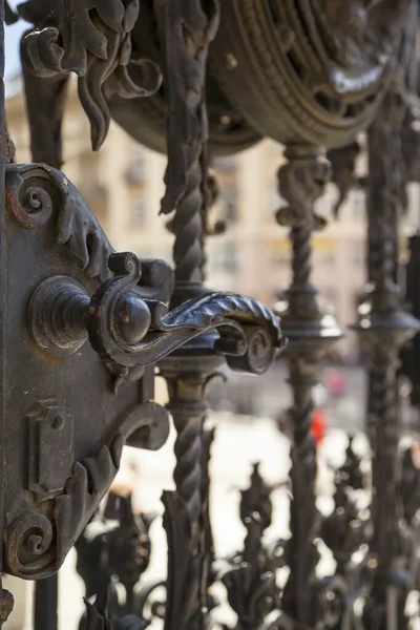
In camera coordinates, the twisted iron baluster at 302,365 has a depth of 105 cm.
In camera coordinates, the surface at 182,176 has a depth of 79 cm.
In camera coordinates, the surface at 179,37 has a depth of 79 cm.
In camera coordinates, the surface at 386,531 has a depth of 122 cm.
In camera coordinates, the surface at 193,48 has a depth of 80 cm.
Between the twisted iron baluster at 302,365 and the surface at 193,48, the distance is 34 cm.
